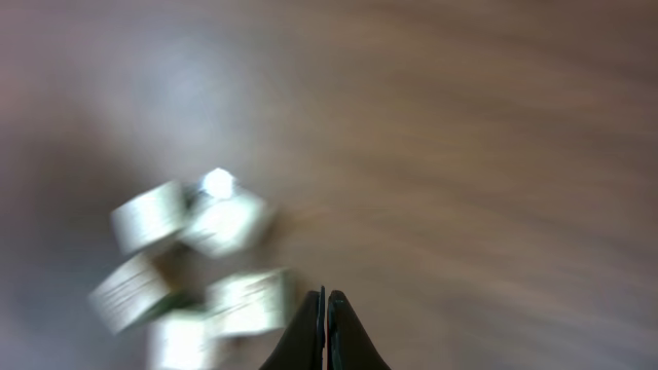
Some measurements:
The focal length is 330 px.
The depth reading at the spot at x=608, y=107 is 19.8 centimetres.
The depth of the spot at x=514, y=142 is 20.2 centimetres.
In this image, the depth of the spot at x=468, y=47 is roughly 21.2 centimetres.
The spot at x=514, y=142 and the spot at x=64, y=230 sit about 30.6 centimetres from each other.
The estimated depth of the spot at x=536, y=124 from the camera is 20.2 centimetres.
